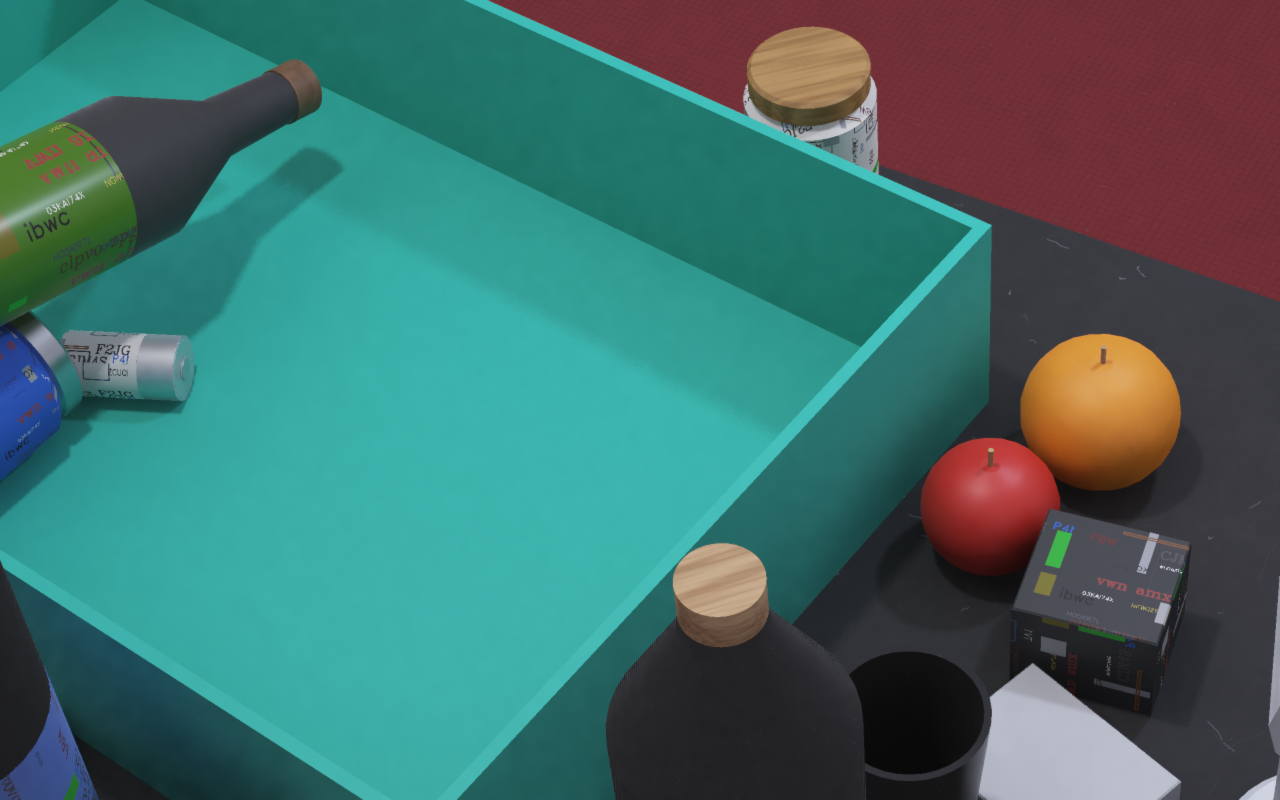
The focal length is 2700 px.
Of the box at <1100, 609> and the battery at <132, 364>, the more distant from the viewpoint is the battery.
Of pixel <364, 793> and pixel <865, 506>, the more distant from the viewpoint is pixel <865, 506>.
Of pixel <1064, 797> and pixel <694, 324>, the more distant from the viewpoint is pixel <694, 324>.
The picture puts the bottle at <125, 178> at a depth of 4.3 ft.
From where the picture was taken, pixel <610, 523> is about 4.2 ft away.
